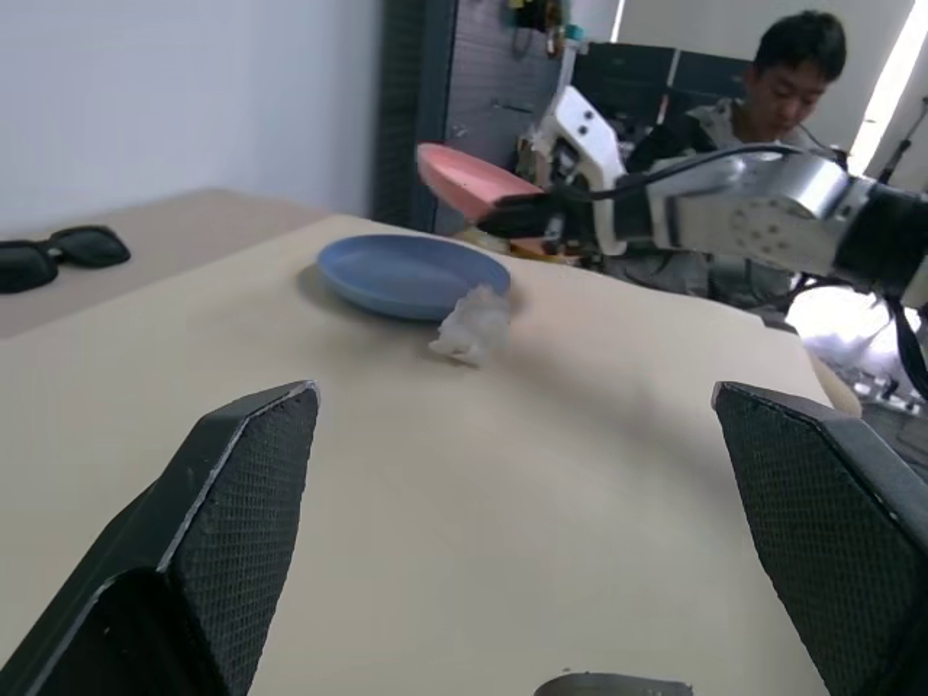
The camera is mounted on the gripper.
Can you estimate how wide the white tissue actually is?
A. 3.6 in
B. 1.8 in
B
